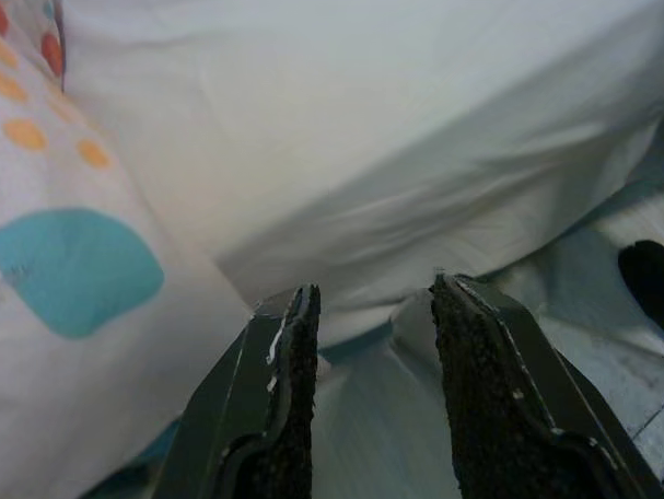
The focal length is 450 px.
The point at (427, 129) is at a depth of 25.0 cm.
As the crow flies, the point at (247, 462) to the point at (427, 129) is 22.3 cm.
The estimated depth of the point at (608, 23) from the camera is 24.1 cm.
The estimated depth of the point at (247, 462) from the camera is 6.0 cm.
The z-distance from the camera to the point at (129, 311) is 16.4 cm.
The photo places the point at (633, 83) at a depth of 27.0 cm.
